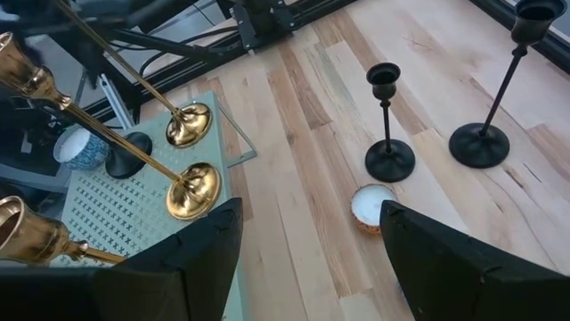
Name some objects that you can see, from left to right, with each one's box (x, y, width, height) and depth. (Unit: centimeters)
1. gold candlestick: [0, 196, 125, 69]; 13.3 cm
2. blue patterned bowl: [53, 126, 57, 44]; 37.1 cm
3. gold candlestick: [54, 0, 158, 148]; 35.3 cm
4. black candlestick: [61, 111, 91, 68]; 36.3 cm
5. black candlestick: [365, 62, 50, 121]; 40.3 cm
6. black candlestick: [449, 0, 117, 169]; 37.1 cm

